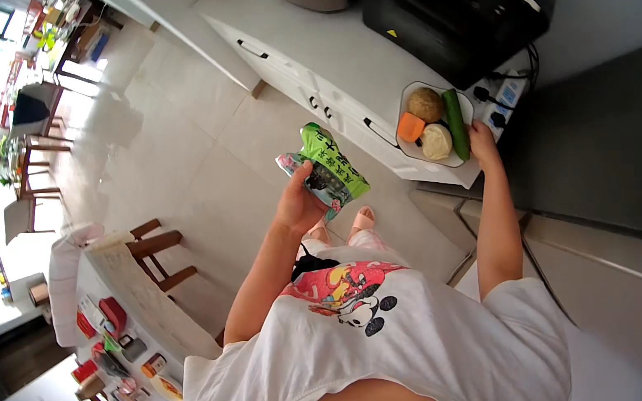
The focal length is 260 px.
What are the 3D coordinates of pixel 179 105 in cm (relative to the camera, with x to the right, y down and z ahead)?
(-88.5, -58.0, 132.7)

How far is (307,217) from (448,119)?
33.7 cm

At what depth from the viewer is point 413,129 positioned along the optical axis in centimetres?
45.9

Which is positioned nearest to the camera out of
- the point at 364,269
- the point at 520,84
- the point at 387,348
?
the point at 387,348

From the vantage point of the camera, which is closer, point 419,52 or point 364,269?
point 364,269

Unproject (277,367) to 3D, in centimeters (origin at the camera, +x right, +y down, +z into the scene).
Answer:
(-4.0, 15.3, 19.3)

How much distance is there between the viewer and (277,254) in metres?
0.37

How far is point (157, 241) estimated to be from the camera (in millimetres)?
1182

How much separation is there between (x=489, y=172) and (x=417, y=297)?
277 mm

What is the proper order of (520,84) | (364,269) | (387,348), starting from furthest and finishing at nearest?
1. (520,84)
2. (364,269)
3. (387,348)

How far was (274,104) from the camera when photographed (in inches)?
51.62

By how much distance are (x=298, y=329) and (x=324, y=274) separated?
139 millimetres

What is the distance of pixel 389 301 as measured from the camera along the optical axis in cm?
25.9

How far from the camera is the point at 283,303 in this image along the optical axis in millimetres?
284

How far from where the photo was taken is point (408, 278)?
280mm

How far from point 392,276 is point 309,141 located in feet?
0.73

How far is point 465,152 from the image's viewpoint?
43.7 centimetres

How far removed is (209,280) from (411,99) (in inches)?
59.11

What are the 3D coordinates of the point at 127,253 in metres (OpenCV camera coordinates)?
(-0.911, 0.262, 0.923)

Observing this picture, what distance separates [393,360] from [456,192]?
73.5cm

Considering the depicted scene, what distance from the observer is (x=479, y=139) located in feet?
1.35

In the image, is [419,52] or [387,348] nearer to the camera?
[387,348]
